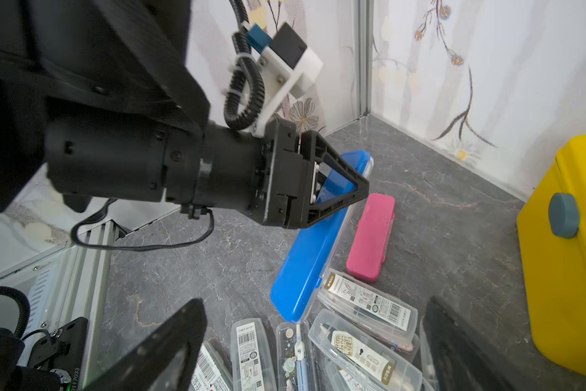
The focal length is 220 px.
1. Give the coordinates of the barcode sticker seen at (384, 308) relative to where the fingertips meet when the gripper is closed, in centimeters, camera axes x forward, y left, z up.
(18.9, -9.3, -9.5)
